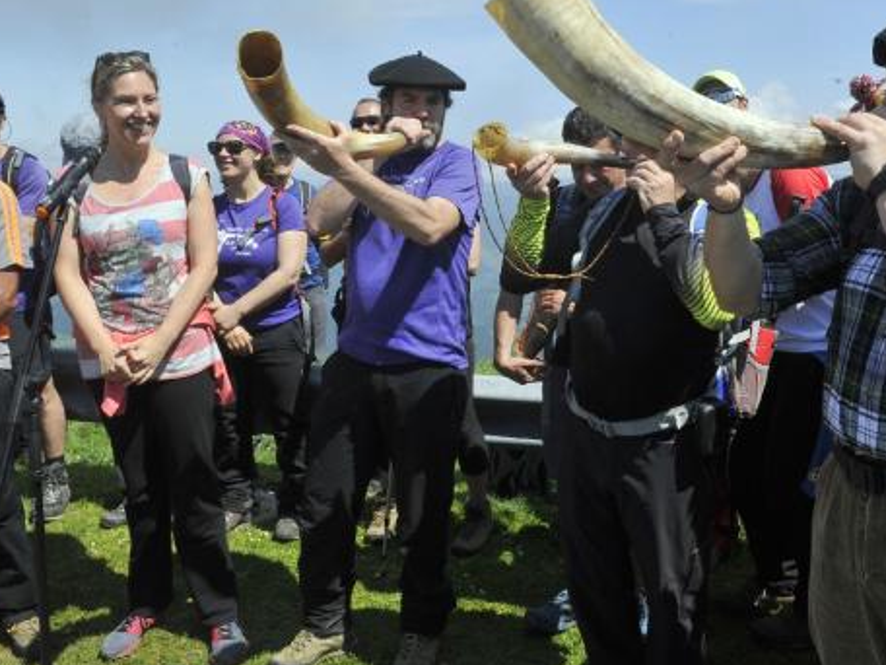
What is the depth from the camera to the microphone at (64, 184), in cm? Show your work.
Edge pixels: (89, 149), (46, 222)
Real size parallel to the image plane: about 33.3 cm
Size in pixels = sqrt((89 - 46)^2 + (222 - 149)^2) = 85 px
Focal length: about 960 px
Depth = focal length * real size / size in pixels = 960 * 33.3 / 85 = 376.1 cm
